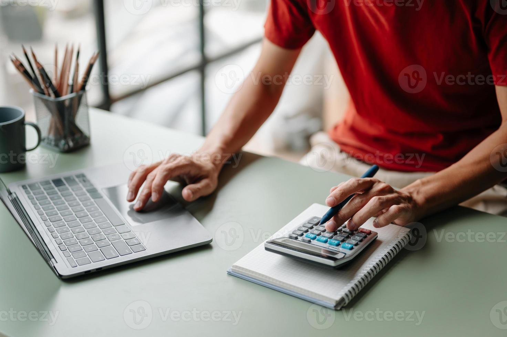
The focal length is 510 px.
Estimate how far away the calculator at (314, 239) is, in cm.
77.6
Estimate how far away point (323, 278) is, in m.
0.748
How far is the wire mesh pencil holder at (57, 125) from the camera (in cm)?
120.2
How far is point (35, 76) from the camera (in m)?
1.169
